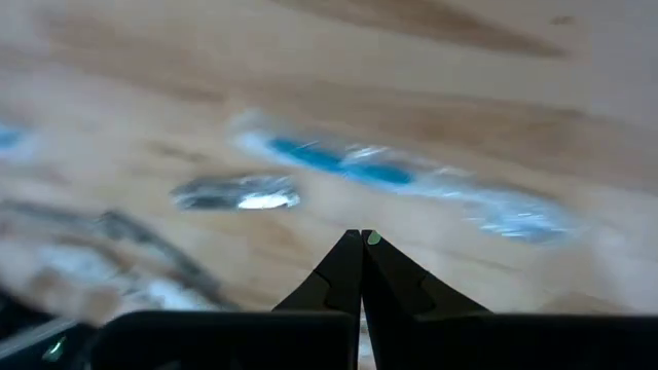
true distance pixel (x=450, y=37) to pixel (x=536, y=128) = 5 cm
distance between pixel (x=195, y=296) and pixel (x=574, y=310) = 33 cm
distance camera to pixel (x=574, y=310) = 22 cm
